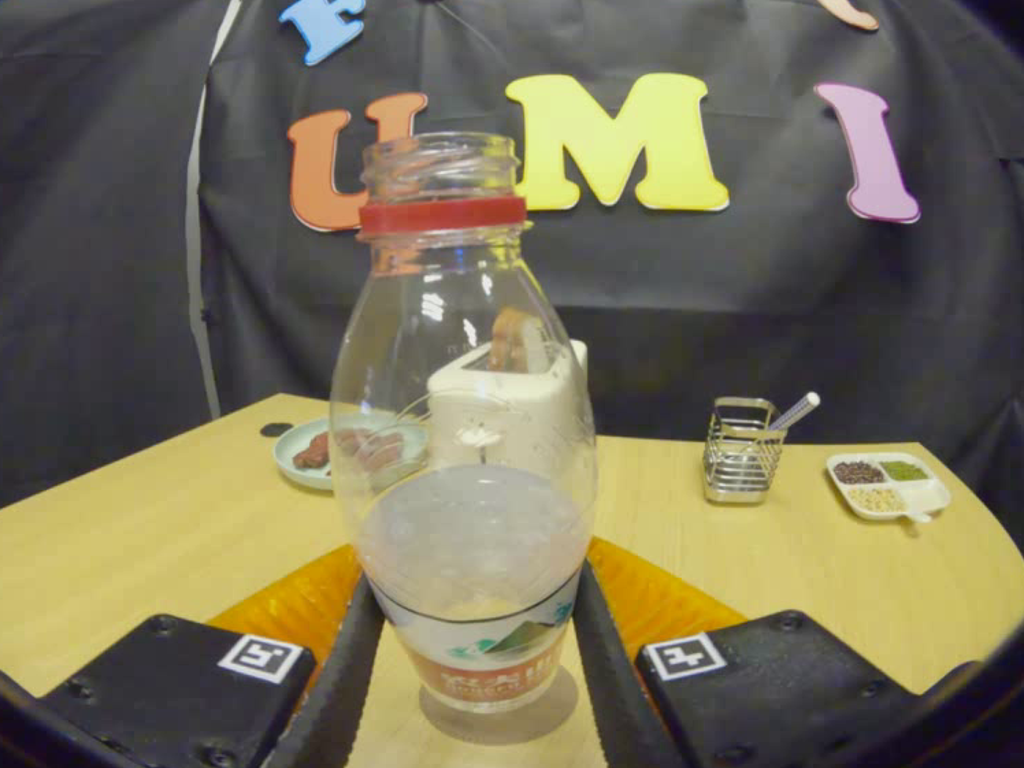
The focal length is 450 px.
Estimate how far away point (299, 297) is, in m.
0.87
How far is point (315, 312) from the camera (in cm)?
86.3
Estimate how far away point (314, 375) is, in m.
0.89
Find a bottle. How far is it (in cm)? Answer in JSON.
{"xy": [459, 404], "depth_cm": 8.3}
